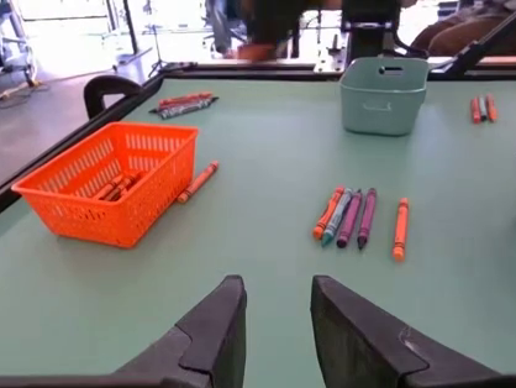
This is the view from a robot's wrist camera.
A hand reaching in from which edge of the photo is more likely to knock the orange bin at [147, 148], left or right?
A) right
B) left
B) left
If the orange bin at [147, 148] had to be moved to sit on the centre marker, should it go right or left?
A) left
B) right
B) right
